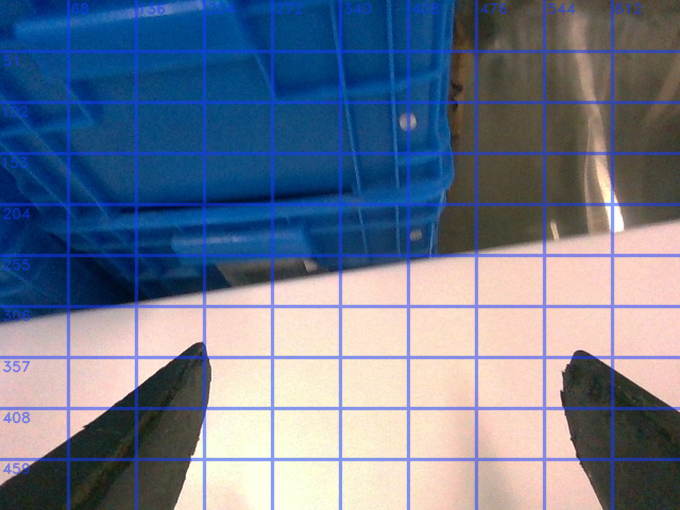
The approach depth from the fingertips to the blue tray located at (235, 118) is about 18.3 centimetres.
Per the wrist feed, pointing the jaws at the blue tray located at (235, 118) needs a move up.
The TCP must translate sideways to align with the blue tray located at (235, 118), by 7.8 centimetres left.
